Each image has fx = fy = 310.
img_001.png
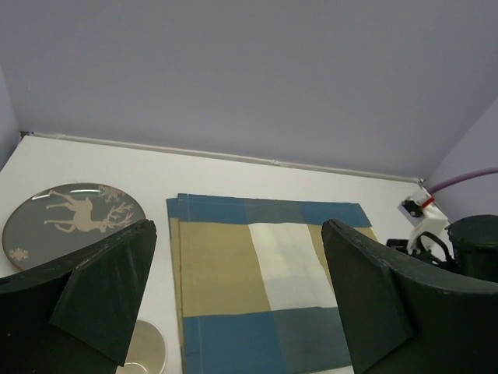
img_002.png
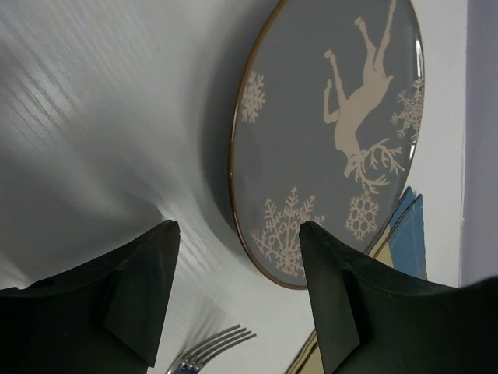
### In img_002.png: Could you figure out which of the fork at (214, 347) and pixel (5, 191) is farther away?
The fork at (214, 347) lies farther out.

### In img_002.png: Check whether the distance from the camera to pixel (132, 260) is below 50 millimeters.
nope

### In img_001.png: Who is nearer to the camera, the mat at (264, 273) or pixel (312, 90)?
That would be the mat at (264, 273).

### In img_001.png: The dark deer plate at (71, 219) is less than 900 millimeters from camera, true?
yep

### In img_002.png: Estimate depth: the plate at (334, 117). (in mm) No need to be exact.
Approximately 214 millimeters.

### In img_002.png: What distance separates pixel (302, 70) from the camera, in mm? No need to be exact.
Somewhere near 177 millimeters.

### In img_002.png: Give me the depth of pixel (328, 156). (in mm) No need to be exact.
Estimated at 222 millimeters.

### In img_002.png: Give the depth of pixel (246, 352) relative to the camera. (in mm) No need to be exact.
222 millimeters, roughly.

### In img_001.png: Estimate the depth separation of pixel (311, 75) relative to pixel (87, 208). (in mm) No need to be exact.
154 millimeters, approximately.

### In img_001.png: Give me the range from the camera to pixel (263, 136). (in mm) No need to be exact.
I'd estimate 814 millimeters.

